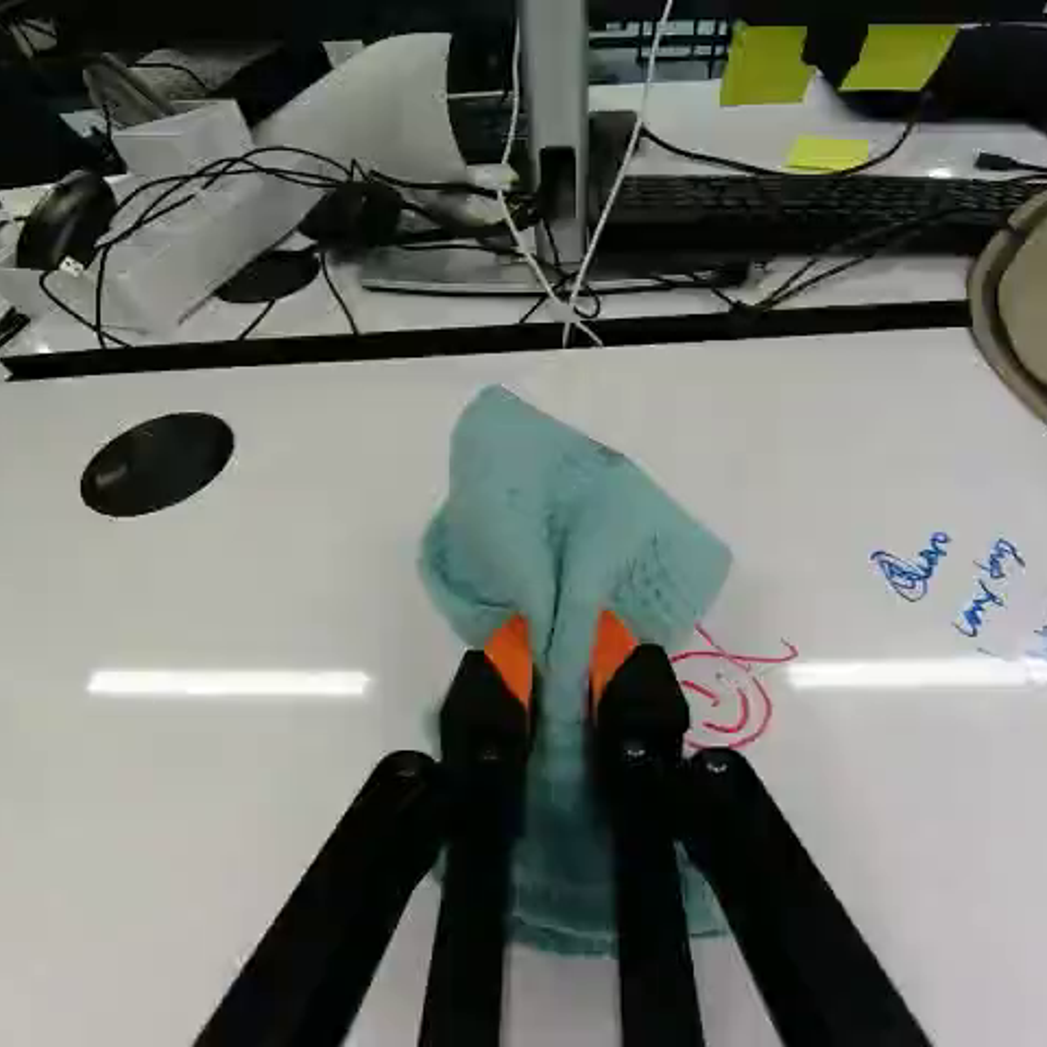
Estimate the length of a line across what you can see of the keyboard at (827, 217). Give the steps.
True size ≈ 31.8 cm
Edges: (609, 221), (1008, 215)
Size in pixels = sqrt((1008 - 609)^2 + (221 - 215)^2) = 399 px
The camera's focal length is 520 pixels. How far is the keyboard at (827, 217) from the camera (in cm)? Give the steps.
Depth = focal length * true size / size in pixels = 520 * 31.8 / 399 = 41.4 cm
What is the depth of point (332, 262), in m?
0.45
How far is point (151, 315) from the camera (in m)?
0.38
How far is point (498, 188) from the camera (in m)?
0.51
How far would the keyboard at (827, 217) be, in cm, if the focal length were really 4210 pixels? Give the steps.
Depth = focal length * true size / size in pixels = 4210 * 31.8 / 399 = 335.5 cm
